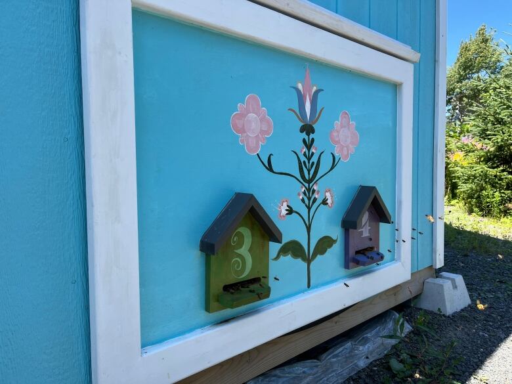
Input: Does the width of the green birdhouse box at <237, 254> exceed 0.11 meters?
[a] Yes
[b] No
Output: a
Input: Tell which is farther away: the concrete pier block at <444, 294> or the green birdhouse box at <237, 254>.
[a] the green birdhouse box
[b] the concrete pier block
Output: b
Input: Estimate the actual length of the green birdhouse box at <237, 254>.
[a] 0.3 meters
[b] 0.1 meters
[c] 0.2 meters
Output: a
